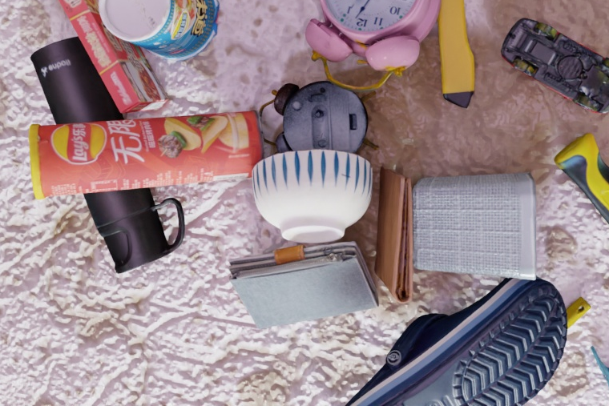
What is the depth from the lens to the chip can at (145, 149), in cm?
71.0
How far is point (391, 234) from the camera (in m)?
0.69
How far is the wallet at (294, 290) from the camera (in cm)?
73.2
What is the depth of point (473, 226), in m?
0.65
